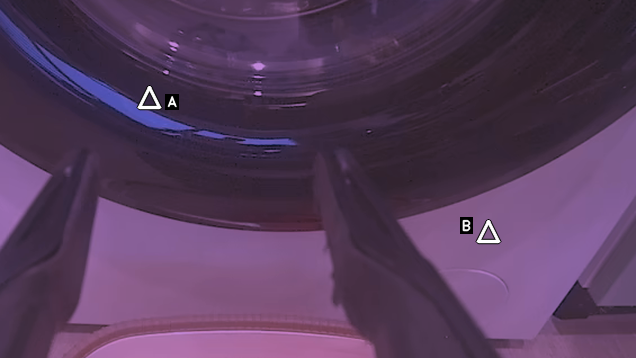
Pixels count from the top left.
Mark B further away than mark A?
yes

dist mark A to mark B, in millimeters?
297 millimetres

